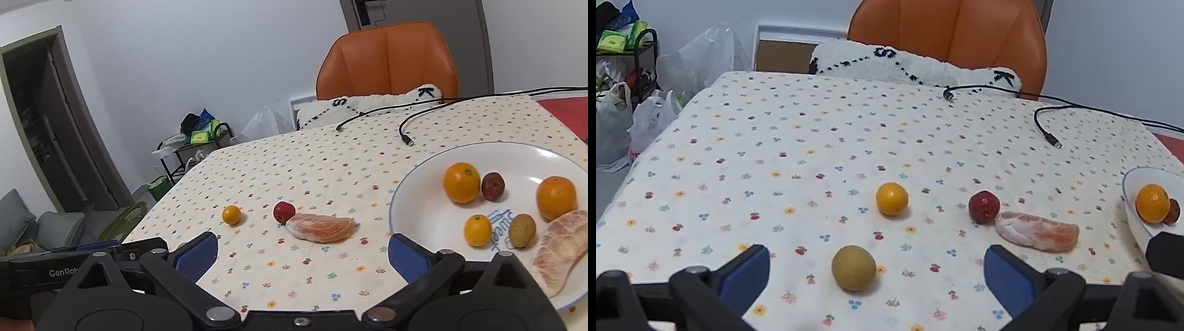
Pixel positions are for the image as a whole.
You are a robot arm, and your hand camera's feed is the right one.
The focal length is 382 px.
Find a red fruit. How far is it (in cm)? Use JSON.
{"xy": [983, 206], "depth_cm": 28.6}
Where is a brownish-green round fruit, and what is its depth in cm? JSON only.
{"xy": [854, 268], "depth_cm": 21.1}
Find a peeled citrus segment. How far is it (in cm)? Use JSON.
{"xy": [1038, 231], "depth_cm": 26.4}
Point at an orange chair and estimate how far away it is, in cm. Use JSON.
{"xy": [947, 26], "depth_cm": 90.4}
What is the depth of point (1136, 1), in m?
1.08
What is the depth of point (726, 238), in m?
0.24
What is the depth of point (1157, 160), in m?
0.47
